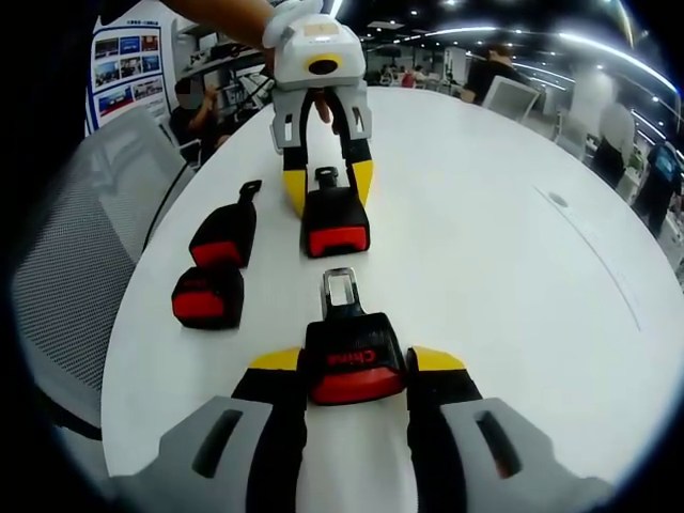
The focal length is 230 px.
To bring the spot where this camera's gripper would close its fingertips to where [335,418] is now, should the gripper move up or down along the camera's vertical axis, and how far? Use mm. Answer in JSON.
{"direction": "down", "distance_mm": 23}

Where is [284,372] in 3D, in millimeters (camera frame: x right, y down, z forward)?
(-26, 48, 79)

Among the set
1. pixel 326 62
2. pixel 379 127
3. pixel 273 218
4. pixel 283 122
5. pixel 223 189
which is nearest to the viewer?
pixel 326 62

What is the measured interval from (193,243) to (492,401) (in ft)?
0.666

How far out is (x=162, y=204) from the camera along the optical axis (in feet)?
0.798

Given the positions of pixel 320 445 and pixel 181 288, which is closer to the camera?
pixel 320 445

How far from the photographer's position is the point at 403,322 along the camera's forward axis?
0.132 meters

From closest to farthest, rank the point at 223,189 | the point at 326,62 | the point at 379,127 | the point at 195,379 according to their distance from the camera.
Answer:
the point at 195,379 < the point at 326,62 < the point at 223,189 < the point at 379,127

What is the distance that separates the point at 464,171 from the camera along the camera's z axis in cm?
28.3

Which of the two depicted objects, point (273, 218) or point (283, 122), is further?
point (273, 218)

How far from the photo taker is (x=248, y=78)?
2.540 ft

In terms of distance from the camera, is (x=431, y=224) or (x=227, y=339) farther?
(x=431, y=224)

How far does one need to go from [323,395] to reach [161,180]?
0.390 metres

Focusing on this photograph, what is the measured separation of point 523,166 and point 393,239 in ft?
1.223

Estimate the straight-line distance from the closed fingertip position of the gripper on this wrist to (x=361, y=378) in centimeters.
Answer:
3.9

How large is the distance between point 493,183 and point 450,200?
0.345ft

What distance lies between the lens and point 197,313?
0.118 meters

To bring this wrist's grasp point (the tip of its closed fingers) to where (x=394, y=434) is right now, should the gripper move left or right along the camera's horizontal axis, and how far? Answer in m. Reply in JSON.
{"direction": "right", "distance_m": 0.019}

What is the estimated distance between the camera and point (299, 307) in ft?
0.468

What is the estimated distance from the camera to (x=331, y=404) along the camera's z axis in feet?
0.289

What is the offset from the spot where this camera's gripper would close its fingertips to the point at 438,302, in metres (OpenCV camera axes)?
(0.056, -0.028, 0.014)

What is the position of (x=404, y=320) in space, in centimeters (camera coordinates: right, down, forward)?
(3.4, 4.2, 13.3)

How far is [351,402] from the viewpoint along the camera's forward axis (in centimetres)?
8.7

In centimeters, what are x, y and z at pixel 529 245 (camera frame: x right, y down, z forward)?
(18.0, -0.7, 17.3)

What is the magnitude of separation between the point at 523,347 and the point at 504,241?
0.357 feet

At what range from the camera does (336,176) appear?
10.10 inches

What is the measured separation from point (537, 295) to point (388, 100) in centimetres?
89.6
